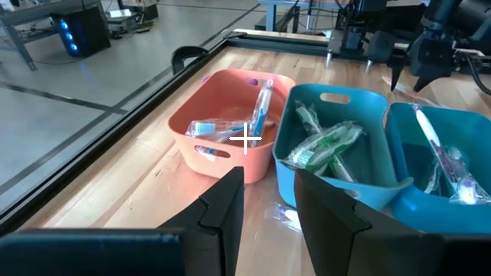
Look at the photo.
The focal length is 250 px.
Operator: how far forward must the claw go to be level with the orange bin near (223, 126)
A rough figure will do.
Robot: 24 cm
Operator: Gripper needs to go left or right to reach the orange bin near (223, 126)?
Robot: Left
